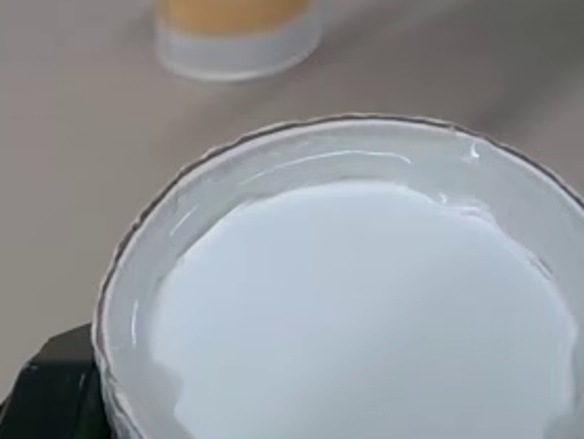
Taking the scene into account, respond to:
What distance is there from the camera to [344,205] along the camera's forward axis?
88 millimetres

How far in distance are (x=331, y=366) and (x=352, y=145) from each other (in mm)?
27

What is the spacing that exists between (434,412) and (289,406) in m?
0.01

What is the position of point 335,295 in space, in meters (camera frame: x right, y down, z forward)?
(0.004, 0.008, 0.080)

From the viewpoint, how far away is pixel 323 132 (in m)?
0.09

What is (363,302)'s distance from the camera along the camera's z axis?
0.262 ft

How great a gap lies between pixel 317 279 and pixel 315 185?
0.040 ft

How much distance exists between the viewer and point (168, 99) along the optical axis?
348 mm

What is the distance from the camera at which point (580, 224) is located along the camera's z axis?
0.266 ft

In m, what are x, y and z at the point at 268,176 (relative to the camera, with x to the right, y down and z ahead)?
(-0.002, -0.004, 0.089)

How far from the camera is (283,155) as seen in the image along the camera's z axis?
90 mm

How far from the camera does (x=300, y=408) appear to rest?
0.07 m

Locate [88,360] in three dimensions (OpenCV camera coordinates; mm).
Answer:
(-20, 14, 82)

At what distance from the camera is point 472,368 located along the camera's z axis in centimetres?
7.4

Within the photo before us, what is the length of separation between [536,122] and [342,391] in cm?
26.4

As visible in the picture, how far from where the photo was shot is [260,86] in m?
0.35

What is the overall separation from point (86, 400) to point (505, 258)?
4.3 cm
